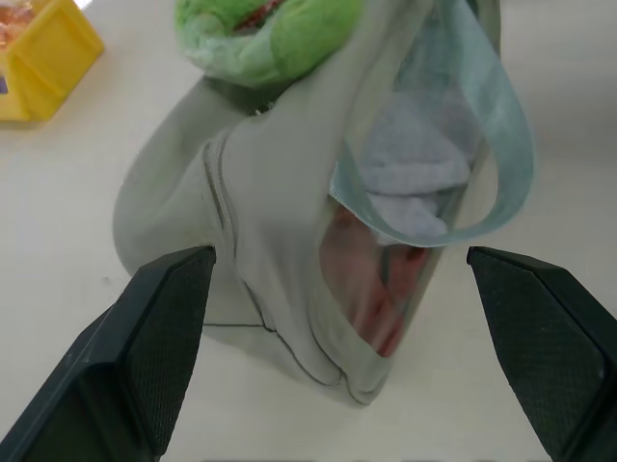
- Is point (130,405) nearer the camera than point (445,224), or is it the reverse? Return JSON.
- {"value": "point (130,405)"}
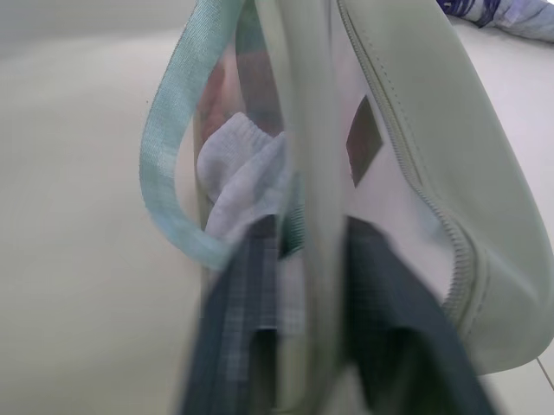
- Is point (344,363) nearer the camera than point (437,156), or is it the reverse? Return JSON.
- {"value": "point (344,363)"}
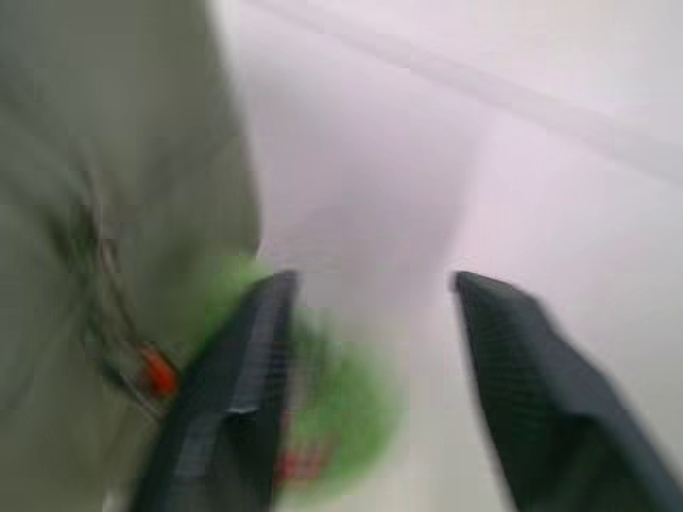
- Is point (475,339) nearer the camera than point (196,373), or is it the reverse? Return JSON.
- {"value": "point (196,373)"}
